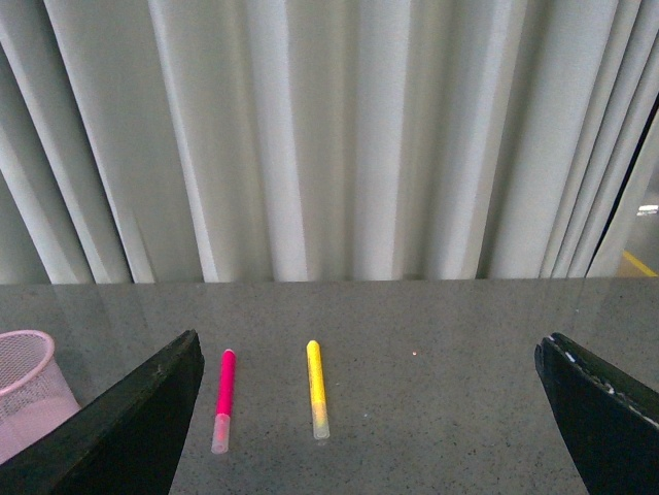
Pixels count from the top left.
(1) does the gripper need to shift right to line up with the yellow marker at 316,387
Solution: No.
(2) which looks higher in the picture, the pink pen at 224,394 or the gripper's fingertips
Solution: The gripper's fingertips.
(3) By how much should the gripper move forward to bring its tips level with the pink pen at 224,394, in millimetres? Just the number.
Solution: 230
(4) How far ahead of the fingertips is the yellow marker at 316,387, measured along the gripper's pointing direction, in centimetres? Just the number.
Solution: 24.1
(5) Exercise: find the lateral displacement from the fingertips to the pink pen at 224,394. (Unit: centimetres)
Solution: 12.3 left
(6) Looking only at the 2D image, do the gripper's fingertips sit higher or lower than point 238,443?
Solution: Higher.
